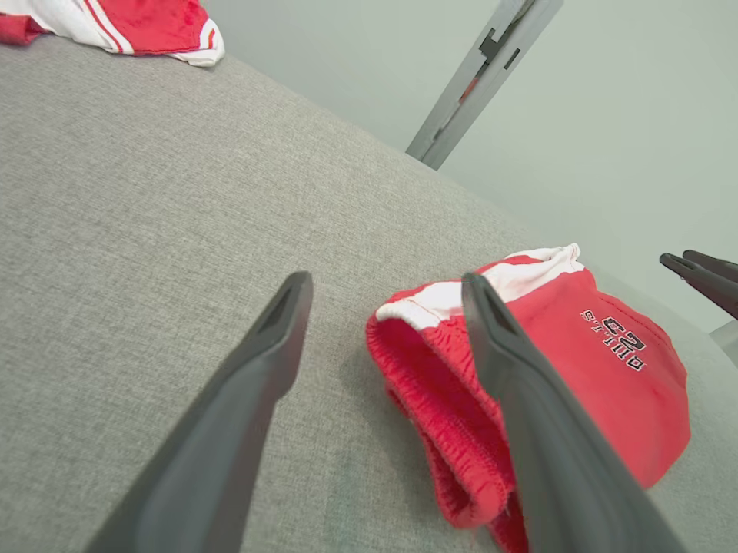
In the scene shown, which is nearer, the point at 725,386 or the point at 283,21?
the point at 725,386

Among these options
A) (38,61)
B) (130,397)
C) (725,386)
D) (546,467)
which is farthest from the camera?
(725,386)

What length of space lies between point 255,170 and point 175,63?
0.442 feet

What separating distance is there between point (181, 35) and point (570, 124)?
0.633 meters

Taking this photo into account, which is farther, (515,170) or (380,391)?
(515,170)

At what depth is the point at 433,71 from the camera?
24.03 inches

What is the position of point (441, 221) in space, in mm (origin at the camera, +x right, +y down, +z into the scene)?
(63, -48, 321)

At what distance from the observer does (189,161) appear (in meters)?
0.217

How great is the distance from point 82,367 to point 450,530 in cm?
15.8

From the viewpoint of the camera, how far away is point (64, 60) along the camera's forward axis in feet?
0.741

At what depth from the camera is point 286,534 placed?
13.3cm

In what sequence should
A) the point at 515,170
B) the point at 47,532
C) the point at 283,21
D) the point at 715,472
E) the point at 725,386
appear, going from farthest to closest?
the point at 515,170, the point at 283,21, the point at 725,386, the point at 715,472, the point at 47,532

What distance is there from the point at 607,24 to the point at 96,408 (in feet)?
2.514

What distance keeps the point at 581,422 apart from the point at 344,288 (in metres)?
0.158

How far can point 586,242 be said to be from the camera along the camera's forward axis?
2.688 ft

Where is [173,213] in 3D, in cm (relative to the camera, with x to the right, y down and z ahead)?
(-9.9, -3.2, 18.9)

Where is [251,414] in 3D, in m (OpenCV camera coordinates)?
(-0.021, 0.025, 0.069)

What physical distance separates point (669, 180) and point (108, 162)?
91.1cm

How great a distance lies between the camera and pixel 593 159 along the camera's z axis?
2.282 feet

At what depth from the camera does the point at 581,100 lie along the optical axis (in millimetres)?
626

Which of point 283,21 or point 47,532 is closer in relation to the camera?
point 47,532

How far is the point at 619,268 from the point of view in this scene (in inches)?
34.15

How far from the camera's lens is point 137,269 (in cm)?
16.2
